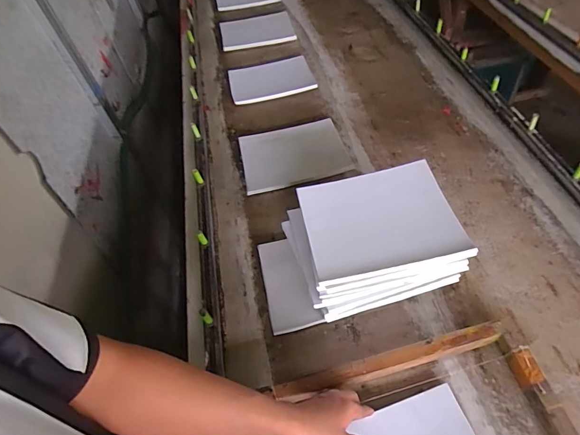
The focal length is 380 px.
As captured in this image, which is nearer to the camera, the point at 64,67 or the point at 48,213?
the point at 48,213

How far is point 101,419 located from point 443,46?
1.267 metres

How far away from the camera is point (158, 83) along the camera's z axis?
1436 mm

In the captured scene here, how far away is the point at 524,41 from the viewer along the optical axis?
1.267 metres

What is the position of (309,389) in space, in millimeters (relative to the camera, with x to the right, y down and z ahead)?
(35, 278, 610)

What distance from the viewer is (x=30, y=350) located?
31.5 centimetres

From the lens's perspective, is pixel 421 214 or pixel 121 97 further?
pixel 121 97

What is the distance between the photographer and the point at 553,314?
64.7cm

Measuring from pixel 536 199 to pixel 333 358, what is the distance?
22.76 inches

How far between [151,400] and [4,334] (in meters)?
0.177

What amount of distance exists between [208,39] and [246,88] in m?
0.361

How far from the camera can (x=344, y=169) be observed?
0.924 meters

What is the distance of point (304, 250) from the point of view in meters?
0.726

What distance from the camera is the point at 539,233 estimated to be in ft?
2.470

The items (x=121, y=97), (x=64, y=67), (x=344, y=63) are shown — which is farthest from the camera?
(x=121, y=97)

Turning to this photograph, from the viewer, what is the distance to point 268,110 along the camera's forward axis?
3.638 feet

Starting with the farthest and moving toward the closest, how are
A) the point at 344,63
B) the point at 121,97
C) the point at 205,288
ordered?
1. the point at 121,97
2. the point at 344,63
3. the point at 205,288

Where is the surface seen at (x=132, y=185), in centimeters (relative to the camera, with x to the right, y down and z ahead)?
(-56.4, -11.6, 146.2)

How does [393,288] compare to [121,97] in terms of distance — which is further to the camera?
[121,97]

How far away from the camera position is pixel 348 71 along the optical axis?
119.4 centimetres

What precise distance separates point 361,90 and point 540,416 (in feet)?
3.048

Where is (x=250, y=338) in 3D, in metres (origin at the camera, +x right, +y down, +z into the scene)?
(-0.068, 0.225, 0.717)

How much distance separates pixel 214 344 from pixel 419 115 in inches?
31.34
